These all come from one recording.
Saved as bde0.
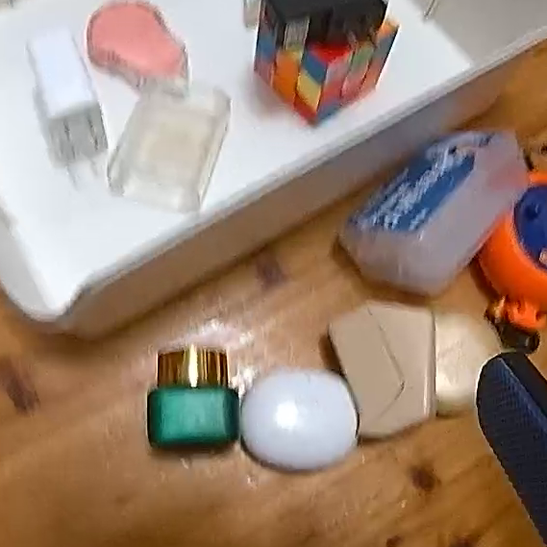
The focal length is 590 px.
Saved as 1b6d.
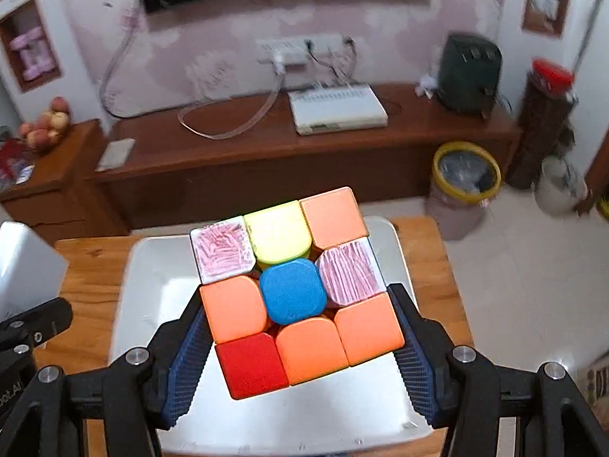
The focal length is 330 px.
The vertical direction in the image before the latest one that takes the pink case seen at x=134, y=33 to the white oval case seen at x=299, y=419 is down.
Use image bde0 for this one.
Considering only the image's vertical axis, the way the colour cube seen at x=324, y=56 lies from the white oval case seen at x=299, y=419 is up.
